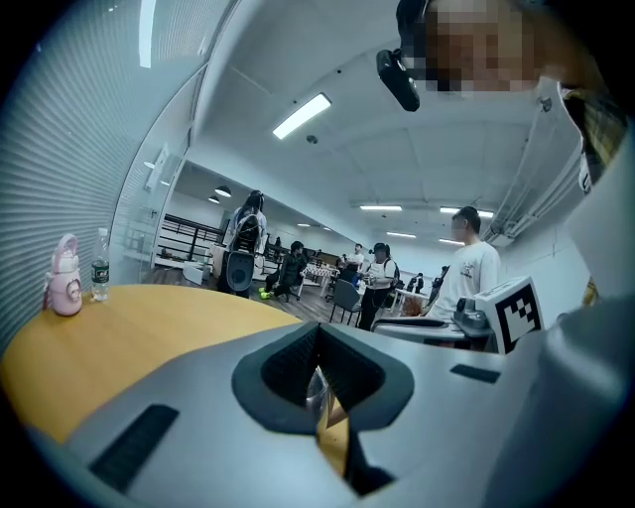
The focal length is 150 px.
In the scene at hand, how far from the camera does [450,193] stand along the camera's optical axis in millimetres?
3185

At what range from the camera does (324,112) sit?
228.5 cm

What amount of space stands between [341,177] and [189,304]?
4798 mm

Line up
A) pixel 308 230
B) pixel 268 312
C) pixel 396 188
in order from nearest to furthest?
pixel 268 312 → pixel 396 188 → pixel 308 230

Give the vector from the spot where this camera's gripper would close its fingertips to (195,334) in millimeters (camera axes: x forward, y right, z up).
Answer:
(257, -401, -217)

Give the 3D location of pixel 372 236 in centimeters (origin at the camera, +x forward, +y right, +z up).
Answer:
(596.0, 226.9, 62.1)

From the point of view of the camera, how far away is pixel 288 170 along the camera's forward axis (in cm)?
376.0

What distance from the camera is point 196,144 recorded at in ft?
6.89

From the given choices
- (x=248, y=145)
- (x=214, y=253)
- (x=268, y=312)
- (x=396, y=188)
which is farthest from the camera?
(x=396, y=188)

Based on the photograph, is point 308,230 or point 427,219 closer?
point 427,219

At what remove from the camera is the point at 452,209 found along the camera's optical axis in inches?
101.82

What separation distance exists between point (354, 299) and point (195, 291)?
1877 millimetres

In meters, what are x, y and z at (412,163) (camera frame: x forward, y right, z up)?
(2.876, 2.224, 2.085)

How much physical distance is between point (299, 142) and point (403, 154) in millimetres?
2492

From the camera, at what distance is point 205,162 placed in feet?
7.68

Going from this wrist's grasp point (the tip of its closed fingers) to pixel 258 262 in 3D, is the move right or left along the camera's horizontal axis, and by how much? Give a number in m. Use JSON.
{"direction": "left", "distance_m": 1.068}

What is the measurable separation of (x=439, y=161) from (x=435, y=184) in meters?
0.84

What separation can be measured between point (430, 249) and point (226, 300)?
6.60 meters

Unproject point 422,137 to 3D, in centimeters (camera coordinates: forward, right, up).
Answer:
(212.1, 202.2, 221.7)

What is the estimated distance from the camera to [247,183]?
309.9 centimetres

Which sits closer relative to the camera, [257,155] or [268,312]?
[268,312]

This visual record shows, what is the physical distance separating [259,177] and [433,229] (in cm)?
631.5

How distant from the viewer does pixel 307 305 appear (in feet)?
9.77

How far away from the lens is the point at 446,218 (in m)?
4.16

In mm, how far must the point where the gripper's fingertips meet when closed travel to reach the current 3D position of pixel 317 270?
3608

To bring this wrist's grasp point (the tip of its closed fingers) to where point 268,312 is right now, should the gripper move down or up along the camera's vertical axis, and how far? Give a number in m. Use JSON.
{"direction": "down", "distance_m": 0.248}
